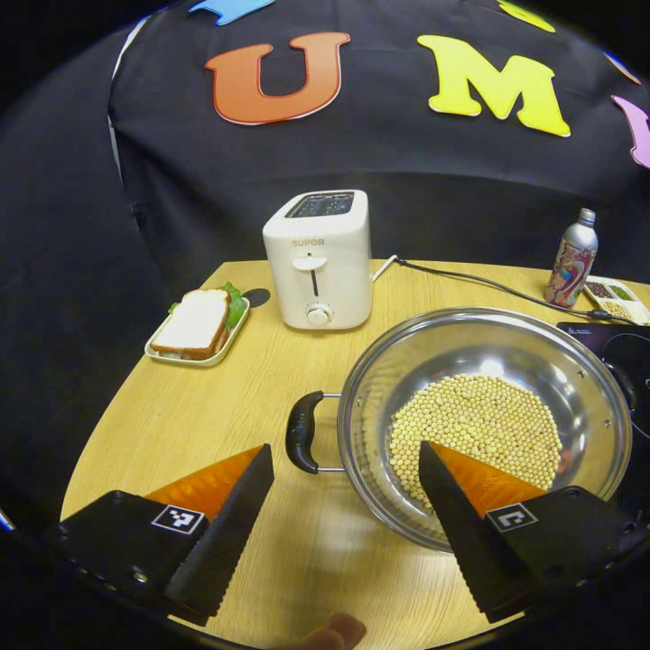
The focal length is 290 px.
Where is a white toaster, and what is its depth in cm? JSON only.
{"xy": [314, 231], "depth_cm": 28.2}
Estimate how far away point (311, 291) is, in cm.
32.5
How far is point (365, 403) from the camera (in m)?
0.22
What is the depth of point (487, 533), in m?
0.06
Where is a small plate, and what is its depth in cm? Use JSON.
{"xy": [150, 353], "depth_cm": 32.9}
